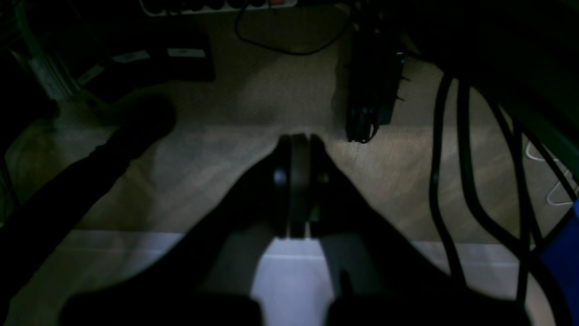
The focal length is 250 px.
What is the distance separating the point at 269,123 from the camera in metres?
0.721

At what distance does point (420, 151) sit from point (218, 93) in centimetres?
62.9

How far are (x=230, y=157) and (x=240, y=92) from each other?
22.8 centimetres

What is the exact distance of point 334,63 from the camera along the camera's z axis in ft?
2.004

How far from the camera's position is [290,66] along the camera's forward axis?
620 millimetres

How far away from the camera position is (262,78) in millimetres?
641

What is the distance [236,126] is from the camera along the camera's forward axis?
2.392 ft

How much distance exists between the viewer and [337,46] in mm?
586

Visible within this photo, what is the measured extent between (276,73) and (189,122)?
0.300m

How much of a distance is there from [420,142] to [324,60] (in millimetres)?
393

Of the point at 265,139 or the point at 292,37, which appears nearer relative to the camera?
the point at 292,37

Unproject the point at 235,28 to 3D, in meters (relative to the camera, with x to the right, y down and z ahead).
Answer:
(-0.136, -0.318, 0.570)

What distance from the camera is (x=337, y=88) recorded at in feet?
2.122

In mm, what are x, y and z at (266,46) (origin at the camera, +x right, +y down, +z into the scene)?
(-68, -289, 597)

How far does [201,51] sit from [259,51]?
0.445ft

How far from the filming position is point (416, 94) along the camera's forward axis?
659mm

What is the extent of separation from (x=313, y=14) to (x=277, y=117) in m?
0.272

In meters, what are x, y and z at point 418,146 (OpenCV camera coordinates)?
(0.382, -0.059, 0.759)

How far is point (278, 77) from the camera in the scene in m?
0.639

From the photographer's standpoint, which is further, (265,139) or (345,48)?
(265,139)
